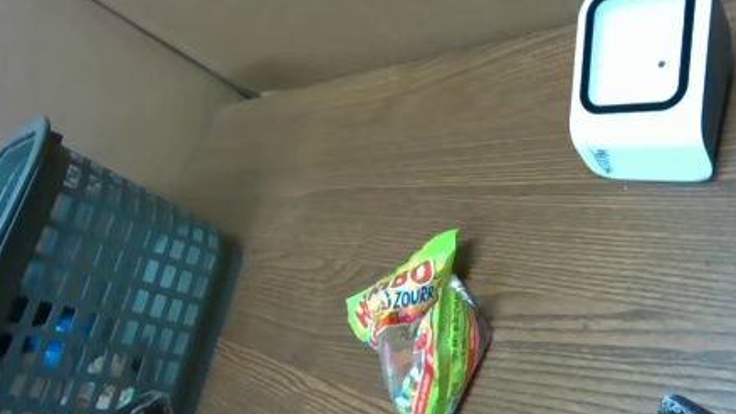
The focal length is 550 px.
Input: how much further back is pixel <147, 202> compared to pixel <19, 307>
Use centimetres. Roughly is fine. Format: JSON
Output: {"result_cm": 10}
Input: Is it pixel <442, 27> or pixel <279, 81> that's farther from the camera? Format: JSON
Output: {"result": "pixel <279, 81>"}
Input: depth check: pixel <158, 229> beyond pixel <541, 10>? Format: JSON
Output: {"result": true}
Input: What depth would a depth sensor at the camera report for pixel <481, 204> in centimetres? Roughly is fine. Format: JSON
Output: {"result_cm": 49}
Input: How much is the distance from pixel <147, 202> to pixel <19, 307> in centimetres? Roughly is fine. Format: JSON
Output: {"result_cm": 17}
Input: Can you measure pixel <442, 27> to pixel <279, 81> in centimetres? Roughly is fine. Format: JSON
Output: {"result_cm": 38}
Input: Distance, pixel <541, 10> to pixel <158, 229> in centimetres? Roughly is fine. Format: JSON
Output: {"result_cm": 49}
